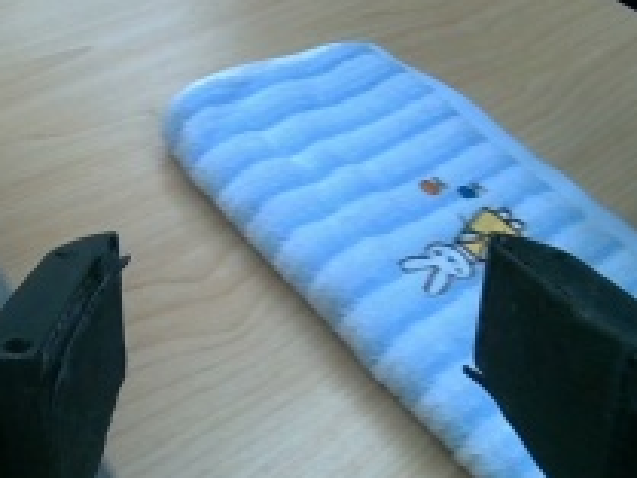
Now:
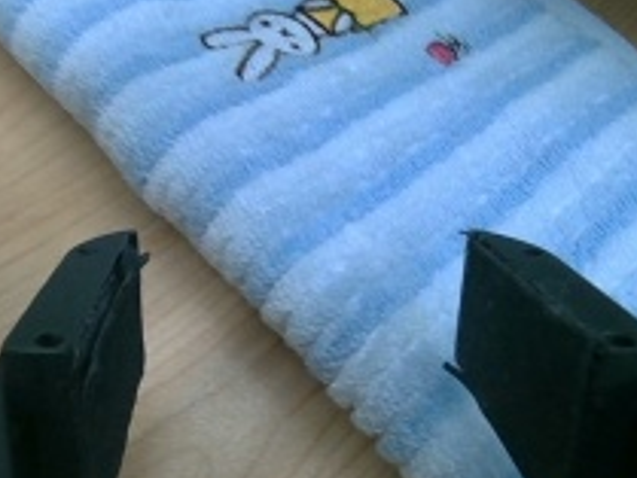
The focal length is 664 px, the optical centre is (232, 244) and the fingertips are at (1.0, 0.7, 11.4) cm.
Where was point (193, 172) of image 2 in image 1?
[411, 360]
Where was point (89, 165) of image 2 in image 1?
[322, 341]
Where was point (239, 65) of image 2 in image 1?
[425, 284]
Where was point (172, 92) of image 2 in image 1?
[389, 304]
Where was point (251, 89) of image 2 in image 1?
[437, 302]
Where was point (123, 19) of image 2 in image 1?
[354, 252]
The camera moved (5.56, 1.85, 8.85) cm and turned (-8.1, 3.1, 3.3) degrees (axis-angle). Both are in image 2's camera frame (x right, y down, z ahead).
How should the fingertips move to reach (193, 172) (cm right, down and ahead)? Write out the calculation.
Same point in image 1: (411, 360)
Lens distortion: small
Without the rotation = (411, 360) rotated by (8.1, -3.1, -3.3) degrees = (374, 255)
Parallax in x = 374 - 193 = 181 px
Pixels from centre = 374 - 232 = 142 px
Depth = (focal length * move right - pixels from centre * move ahead) / parallax = (664 * 5.56 - 142 * 8.85) / 181 = (3691.84 - 1256.7) / 181 = 2435.14 / 181 = 13.5 cm
Right of the camera = (x - centre x) * depth / focal length = (193 - 232) * 13.5 / 664 = -0.8 cm
Down from the camera = (y - centre y) * depth / focal length = (172 - 244) * 13.5 / 664 = -1.5 cm
Offset = (right, down, depth) - fingertips = (-0.8, -1.5, 13.5) - (1.0, 0.7, 11.4) = (-1.8, -2.2, 2.1) cm
Between the fingers? no
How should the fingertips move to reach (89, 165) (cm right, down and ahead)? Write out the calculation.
Same point in image 1: (322, 341)
Lens distortion: small
Without the rotation = (322, 341) rotated by (8.1, -3.1, -3.3) degrees = (288, 242)
Parallax in x = 288 - 89 = 199 px
Pixels from centre = 288 - 232 = 56 px
Depth = (focal length * move right - pixels from centre * move ahead) / parallax = (664 * 5.56 - 56 * 8.85) / 199 = (3691.84 - 495.6) / 199 = 3196.24 / 199 = 16.1 cm
Right of the camera = (x - centre x) * depth / focal length = (89 - 232) * 16.1 / 664 = -3.5 cm
Down from the camera = (y - centre y) * depth / focal length = (165 - 244) * 16.1 / 664 = -1.9 cm
Offset = (right, down, depth) - fingertips = (-3.5, -1.9, 16.1) - (1.0, 0.7, 11.4) = (-4.5, -2.6, 4.7) cm
Between the fingers? no
